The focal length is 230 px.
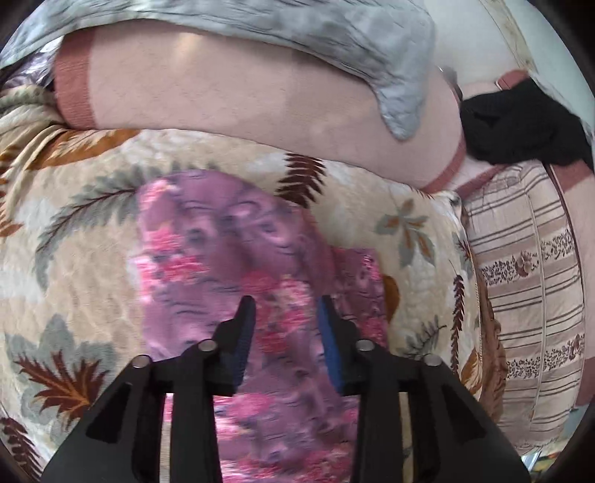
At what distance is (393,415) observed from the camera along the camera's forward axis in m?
0.045

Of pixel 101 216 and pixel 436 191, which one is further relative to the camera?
pixel 436 191

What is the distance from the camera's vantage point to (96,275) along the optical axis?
5.62 inches

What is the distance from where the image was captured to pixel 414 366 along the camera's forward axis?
6.7 cm

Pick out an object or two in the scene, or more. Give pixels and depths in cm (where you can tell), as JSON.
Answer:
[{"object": "striped cushion", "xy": [528, 297]}, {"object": "pink pillow", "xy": [223, 93], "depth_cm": 23.7}, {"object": "black garment", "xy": [521, 126]}, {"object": "grey cloth", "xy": [335, 45]}, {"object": "cream leaf-patterned blanket", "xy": [93, 260], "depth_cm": 14.5}]

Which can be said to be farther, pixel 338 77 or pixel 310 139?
pixel 310 139

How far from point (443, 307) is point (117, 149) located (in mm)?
526

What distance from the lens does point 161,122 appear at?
0.810ft

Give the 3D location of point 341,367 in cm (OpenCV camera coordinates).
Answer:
(1.9, 4.5, 7.1)

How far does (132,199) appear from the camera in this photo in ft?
0.592

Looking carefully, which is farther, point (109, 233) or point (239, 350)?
point (109, 233)

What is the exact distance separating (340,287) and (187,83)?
298 millimetres

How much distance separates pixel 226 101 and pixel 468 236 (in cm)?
67.7

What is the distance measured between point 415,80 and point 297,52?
0.491 ft

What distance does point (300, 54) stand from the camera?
20.1 cm

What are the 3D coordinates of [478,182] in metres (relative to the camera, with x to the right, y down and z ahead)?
(0.519, -0.163, 0.449)

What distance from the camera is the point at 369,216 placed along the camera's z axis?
31.1cm

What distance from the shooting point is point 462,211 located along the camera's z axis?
19.70 inches
